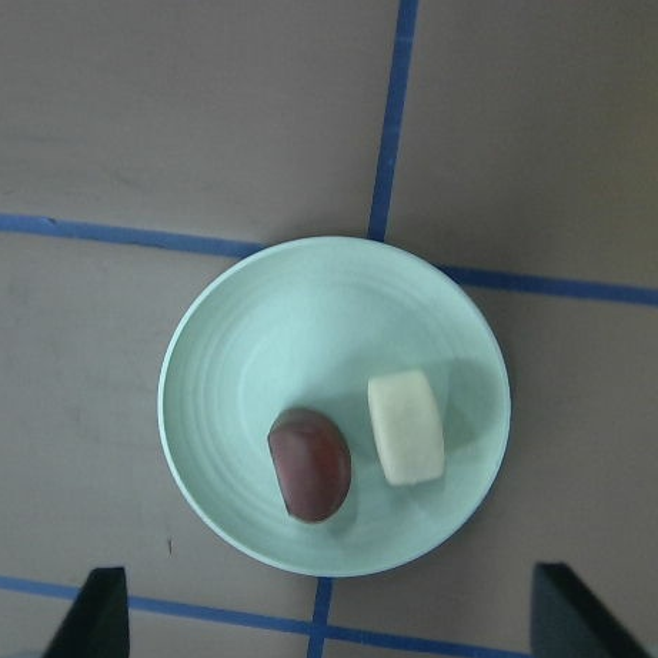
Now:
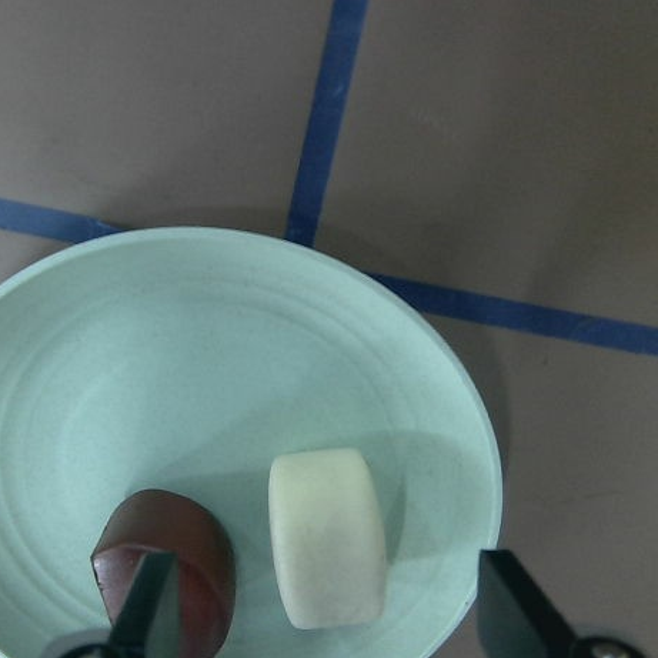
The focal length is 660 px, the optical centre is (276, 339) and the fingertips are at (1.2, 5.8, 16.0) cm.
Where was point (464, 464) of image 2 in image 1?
[485, 377]
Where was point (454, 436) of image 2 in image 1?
[477, 359]
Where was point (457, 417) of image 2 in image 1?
[479, 346]
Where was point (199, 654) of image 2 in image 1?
[332, 501]
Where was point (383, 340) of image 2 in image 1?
[429, 300]
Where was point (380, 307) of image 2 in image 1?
[426, 279]
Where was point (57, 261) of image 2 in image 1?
[243, 265]
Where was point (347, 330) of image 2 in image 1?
[407, 296]
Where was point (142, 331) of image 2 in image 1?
[286, 308]
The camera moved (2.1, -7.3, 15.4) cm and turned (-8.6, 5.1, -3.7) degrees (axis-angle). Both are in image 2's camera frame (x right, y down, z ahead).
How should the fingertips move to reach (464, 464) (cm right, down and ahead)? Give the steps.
Same point in image 1: (485, 377)
Lens distortion: small
With the camera's turn undone = (485, 377) rotated by (8.6, -5.1, 3.7) degrees = (422, 289)
Parallax in y = 289 - 464 = -175 px
Pixels from centre = 289 - 339 = -50 px
Depth = (focal length * move down - pixels from centre * move ahead) / parallax = (660 * (-7.3) - (-50) * 15.4) / (-175) = (-4818 - (-770)) / (-175) = -4048 / (-175) = 23.1 cm
Right of the camera = (x - centre x) * depth / focal length = (464 - 276) * 23.1 / 660 = 6.6 cm
Down from the camera = (y - centre y) * depth / focal length = (464 - 339) * 23.1 / 660 = 4.4 cm
From the fingertips = (right, down, depth) - fingertips = (6.6, 4.4, 23.1) - (1.2, 5.8, 16.0) = (5.4, -1.4, 7.1) cm
If I closed now, would that point be between the fingertips? no
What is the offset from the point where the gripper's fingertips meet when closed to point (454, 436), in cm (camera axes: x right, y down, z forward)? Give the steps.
Same point in image 1: (477, 359)
Lens distortion: small
With the camera's turn undone = (477, 359) rotated by (8.6, -5.1, 3.7) degrees = (417, 271)
Parallax in y = 271 - 436 = -165 px
Pixels from centre = 271 - 339 = -68 px
Depth = (focal length * move down - pixels from centre * move ahead) / parallax = (660 * (-7.3) - (-68) * 15.4) / (-165) = (-4818 - (-1047.2)) / (-165) = -3770.8 / (-165) = 22.9 cm
Right of the camera = (x - centre x) * depth / focal length = (454 - 276) * 22.9 / 660 = 6.2 cm
Down from the camera = (y - centre y) * depth / focal length = (436 - 339) * 22.9 / 660 = 3.4 cm
From the fingertips = (right, down, depth) - fingertips = (6.2, 3.4, 22.9) - (1.2, 5.8, 16.0) = (5.0, -2.4, 6.9) cm
If I closed now, would that point be between the fingertips? no
